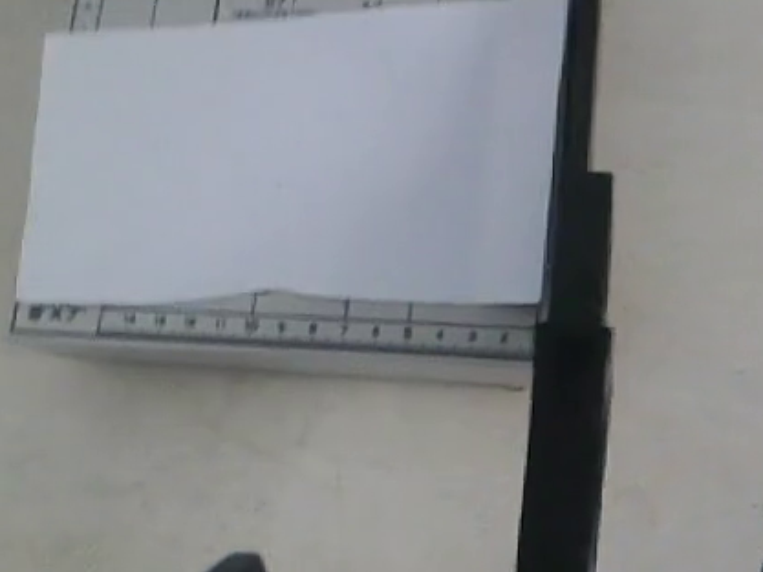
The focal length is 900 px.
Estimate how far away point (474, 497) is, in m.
0.30
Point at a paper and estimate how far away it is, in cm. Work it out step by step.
Pixel: (337, 154)
Opposite edges: (35, 143), (552, 141)
Apparent size = √((552 - 35)² + (143 - 141)²) = 517 px
Real size ≈ 17.4 cm
Depth = focal length × real size / apparent size = 900 × 17.4 / 517 = 30.3 cm
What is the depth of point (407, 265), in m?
0.28
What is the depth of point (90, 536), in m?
0.31
